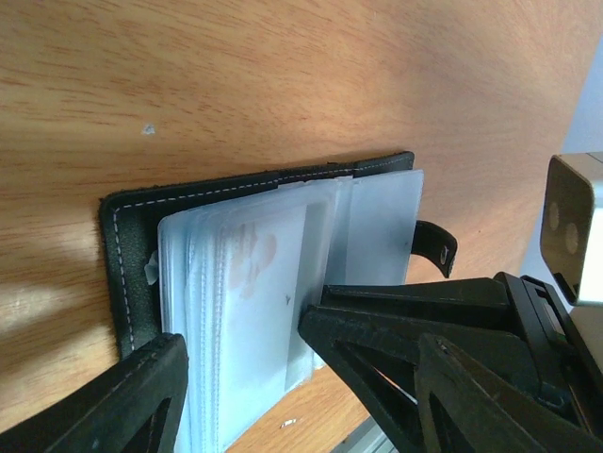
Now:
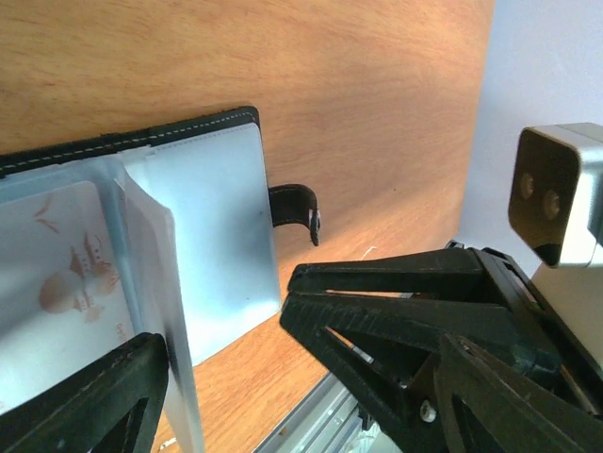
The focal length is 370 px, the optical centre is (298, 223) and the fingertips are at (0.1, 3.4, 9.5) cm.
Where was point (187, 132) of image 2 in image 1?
[376, 169]
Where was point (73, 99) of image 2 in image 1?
[311, 130]
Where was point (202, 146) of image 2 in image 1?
[385, 183]
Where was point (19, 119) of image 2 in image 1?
[282, 142]
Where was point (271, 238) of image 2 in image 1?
[406, 265]
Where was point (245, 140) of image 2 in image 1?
[412, 182]
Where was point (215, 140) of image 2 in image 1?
[394, 179]
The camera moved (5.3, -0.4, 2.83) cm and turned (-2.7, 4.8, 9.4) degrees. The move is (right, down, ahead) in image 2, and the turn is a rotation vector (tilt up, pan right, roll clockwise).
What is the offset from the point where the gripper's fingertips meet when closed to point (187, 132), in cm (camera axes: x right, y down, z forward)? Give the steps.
Same point in image 1: (376, 169)
Lens distortion: small
With the camera's turn undone = (376, 169) rotated by (2.7, -4.8, -9.4) degrees = (334, 142)
Parallax in x = 334 - 187 = 147 px
Pixels from centre = 334 - 298 = 36 px
Depth = (focal length * move right - pixels from centre * move ahead) / parallax = (370 * 5.3 - 36 * 2.83) / 147 = (1961 - 101.88) / 147 = 1859.12 / 147 = 12.6 cm
Right of the camera = (x - centre x) * depth / focal length = (187 - 298) * 12.6 / 370 = -3.8 cm
Down from the camera = (y - centre y) * depth / focal length = (132 - 223) * 12.6 / 370 = -3.1 cm
Offset = (right, down, depth) - fingertips = (-3.8, -3.1, 12.6) - (0.1, 3.4, 9.5) = (-3.9, -6.5, 3.1) cm
Between the fingers? no
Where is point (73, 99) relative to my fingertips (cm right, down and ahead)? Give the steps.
Same point in image 1: (311, 130)
Lens distortion: small
With the camera's turn undone = (311, 130) rotated by (2.7, -4.8, -9.4) degrees = (263, 113)
Parallax in x = 263 - 73 = 190 px
Pixels from centre = 263 - 298 = -35 px
Depth = (focal length * move right - pixels from centre * move ahead) / parallax = (370 * 5.3 - (-35) * 2.83) / 190 = (1961 - (-99.05)) / 190 = 2060.05 / 190 = 10.8 cm
Right of the camera ~ -6.7 cm
Down from the camera ~ -3.7 cm
Offset = (right, down, depth) - fingertips = (-6.7, -3.7, 10.8) - (0.1, 3.4, 9.5) = (-6.8, -7.1, 1.3) cm
Between the fingers? no
